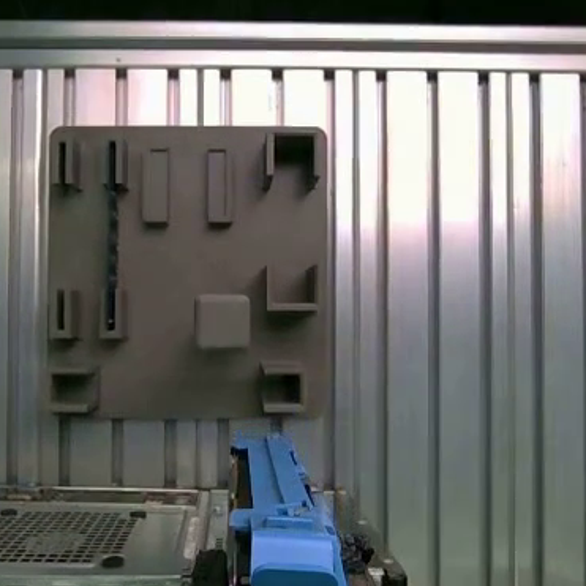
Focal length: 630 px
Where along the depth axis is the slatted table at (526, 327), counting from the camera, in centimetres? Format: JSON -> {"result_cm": 47.4}
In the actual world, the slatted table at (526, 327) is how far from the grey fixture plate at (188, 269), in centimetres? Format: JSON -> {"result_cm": 26.0}
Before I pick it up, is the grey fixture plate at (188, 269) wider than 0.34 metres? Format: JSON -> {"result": false}
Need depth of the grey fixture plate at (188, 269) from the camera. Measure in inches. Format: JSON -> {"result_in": 18.2}
